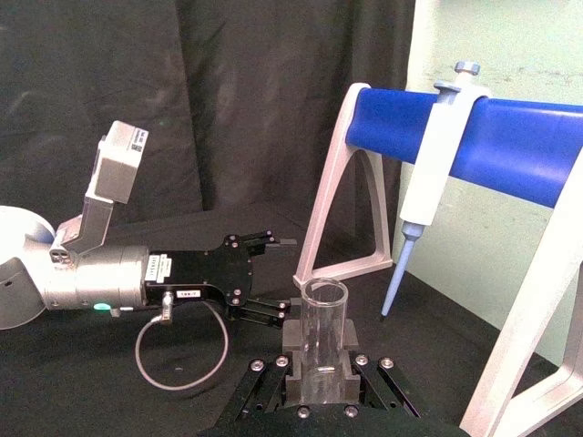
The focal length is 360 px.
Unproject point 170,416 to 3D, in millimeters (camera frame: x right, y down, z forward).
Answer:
(-111, 182, 328)

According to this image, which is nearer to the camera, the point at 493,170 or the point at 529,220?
the point at 493,170

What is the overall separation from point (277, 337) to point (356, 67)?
1.960 feet

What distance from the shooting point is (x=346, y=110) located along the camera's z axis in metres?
0.441

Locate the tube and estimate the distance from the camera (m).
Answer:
[323,341], 0.140 m

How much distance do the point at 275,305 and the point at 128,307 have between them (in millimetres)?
133

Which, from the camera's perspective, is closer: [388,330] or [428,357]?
[428,357]

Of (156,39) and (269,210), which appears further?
(269,210)

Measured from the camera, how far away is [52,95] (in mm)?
575

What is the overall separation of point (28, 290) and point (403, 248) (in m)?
0.328

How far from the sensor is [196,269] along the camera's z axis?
334 mm

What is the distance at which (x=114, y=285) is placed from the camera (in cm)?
30.5

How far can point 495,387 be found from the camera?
269mm

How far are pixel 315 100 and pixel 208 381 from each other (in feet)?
1.957

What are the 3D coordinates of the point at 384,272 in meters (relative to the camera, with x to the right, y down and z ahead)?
(0.149, 0.085, 0.568)

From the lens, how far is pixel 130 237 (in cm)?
65.6

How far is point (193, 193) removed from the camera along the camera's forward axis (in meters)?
0.737

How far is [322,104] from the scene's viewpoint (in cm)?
77.3
